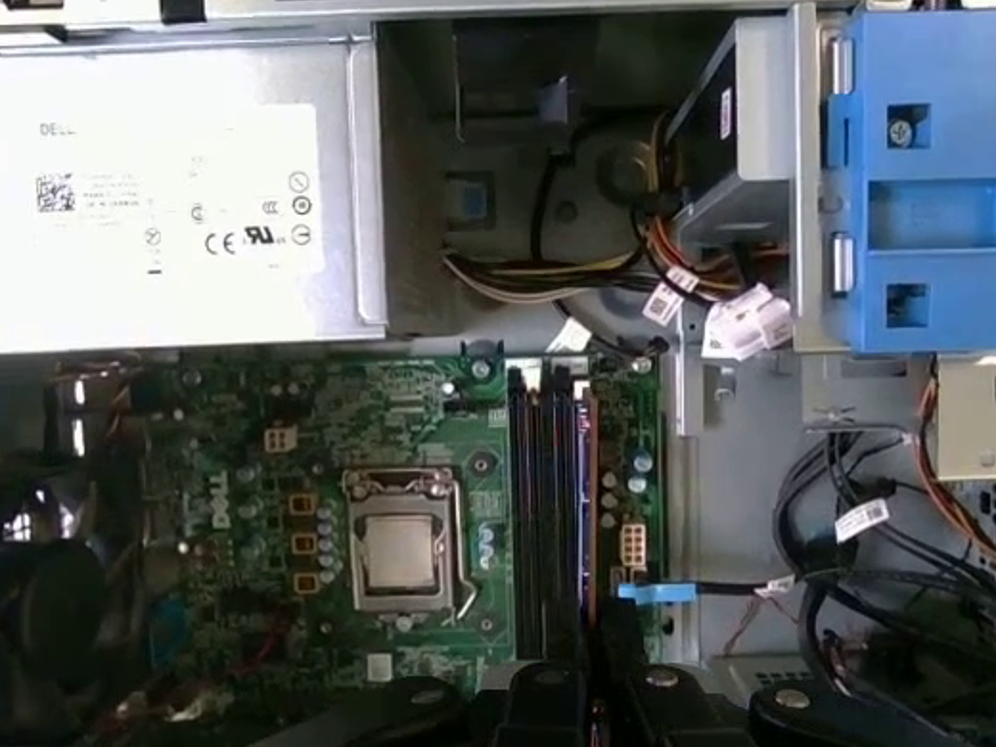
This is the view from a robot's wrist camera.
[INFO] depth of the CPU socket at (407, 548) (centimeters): 34.4
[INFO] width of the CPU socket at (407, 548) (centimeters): 5.0
